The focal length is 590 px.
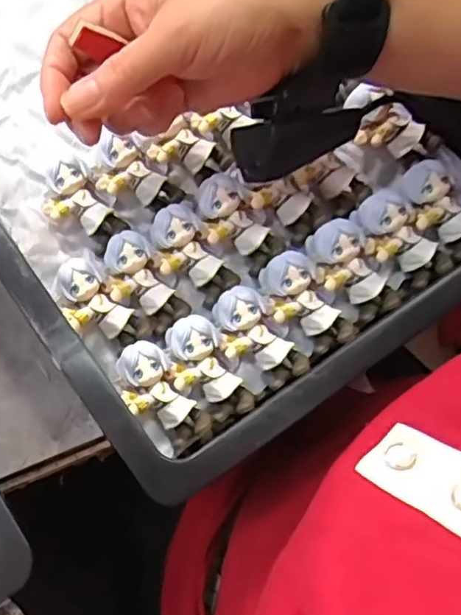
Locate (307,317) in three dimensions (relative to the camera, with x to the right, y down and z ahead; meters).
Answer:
(0.040, 0.009, 0.362)

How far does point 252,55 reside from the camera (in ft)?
0.962

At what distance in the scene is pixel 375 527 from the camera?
0.236 meters

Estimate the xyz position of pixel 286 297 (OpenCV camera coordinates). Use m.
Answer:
(0.028, -0.002, 0.361)

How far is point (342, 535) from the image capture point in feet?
0.763

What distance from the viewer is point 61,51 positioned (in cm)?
29.3

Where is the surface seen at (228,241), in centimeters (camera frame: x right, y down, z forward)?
(-0.6, -3.6, 37.6)

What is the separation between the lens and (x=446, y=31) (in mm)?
319

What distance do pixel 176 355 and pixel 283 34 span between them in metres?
0.162

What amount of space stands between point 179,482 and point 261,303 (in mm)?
126

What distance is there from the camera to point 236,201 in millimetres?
367

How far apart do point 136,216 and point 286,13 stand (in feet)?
0.468

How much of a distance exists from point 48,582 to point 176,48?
427mm

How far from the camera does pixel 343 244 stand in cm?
36.6

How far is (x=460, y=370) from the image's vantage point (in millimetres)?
285

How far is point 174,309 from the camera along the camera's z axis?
0.351 meters

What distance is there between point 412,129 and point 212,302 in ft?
0.520

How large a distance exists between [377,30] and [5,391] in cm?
27.5
